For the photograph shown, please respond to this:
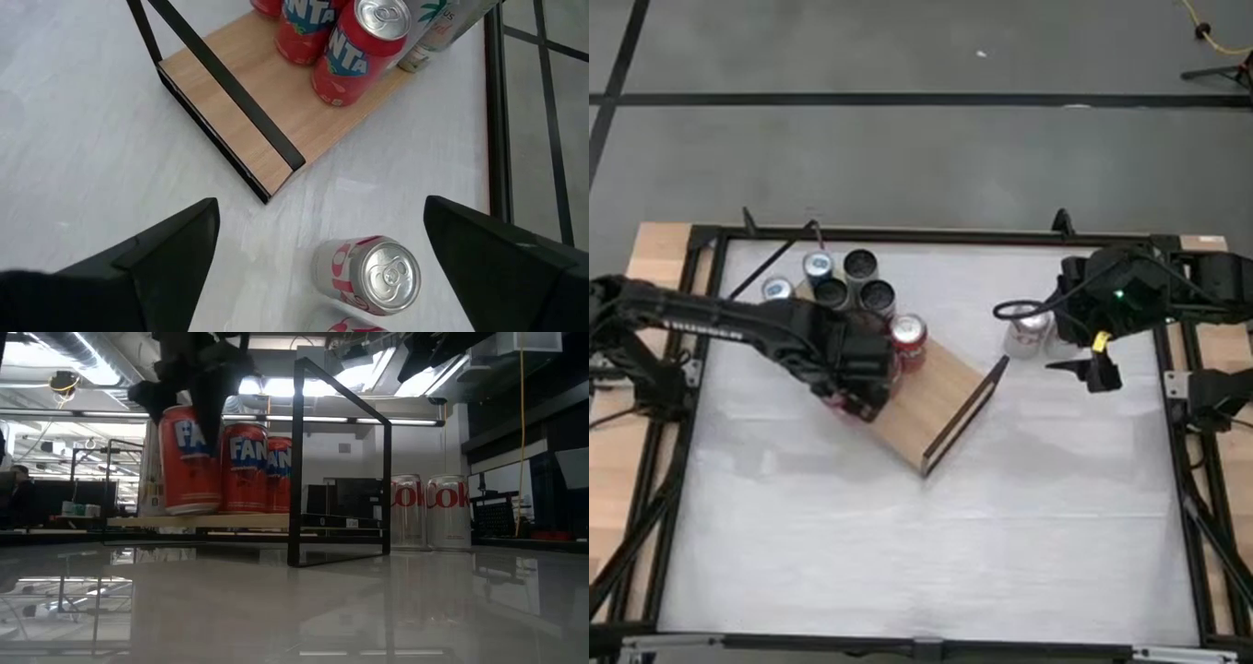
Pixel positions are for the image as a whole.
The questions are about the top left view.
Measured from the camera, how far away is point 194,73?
33.6 centimetres

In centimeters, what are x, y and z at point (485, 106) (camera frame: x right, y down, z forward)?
(31.1, -9.6, 47.7)

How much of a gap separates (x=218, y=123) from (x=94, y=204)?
0.522 ft

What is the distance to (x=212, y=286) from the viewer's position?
0.323 meters

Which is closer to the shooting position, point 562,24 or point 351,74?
point 351,74

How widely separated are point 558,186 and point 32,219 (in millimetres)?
2154

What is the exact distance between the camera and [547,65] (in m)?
1.877

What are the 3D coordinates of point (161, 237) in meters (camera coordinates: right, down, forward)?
(-0.033, 0.018, 0.075)

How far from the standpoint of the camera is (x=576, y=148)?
1720 millimetres

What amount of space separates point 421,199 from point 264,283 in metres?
0.235

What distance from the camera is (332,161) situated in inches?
15.49

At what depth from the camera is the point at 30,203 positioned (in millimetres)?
309

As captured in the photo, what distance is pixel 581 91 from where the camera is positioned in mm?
1876

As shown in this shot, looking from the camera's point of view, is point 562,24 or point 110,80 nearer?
point 110,80

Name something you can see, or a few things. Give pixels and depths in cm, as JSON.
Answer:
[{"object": "silver can", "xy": [369, 276], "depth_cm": 24.4}]

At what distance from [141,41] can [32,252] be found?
269mm

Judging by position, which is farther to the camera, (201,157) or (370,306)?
(201,157)

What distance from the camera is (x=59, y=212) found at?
1.023ft
